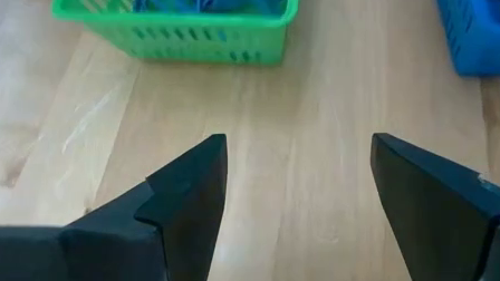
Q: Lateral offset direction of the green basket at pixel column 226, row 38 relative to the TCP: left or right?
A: left
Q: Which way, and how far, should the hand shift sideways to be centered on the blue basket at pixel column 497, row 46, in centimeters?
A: I'd say 8.4 cm right.
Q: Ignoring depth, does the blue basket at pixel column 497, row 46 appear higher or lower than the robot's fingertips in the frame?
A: In the frame, the blue basket at pixel column 497, row 46 appears higher than the robot's fingertips.
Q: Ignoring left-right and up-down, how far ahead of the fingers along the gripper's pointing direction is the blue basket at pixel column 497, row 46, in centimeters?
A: Around 4.8 cm forward.
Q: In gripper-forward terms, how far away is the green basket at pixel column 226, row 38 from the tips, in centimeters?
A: About 6.7 cm along the axis.
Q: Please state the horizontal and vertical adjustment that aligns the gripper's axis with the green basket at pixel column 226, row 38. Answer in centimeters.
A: Move the gripper 2.8 cm left and 2.2 cm up.
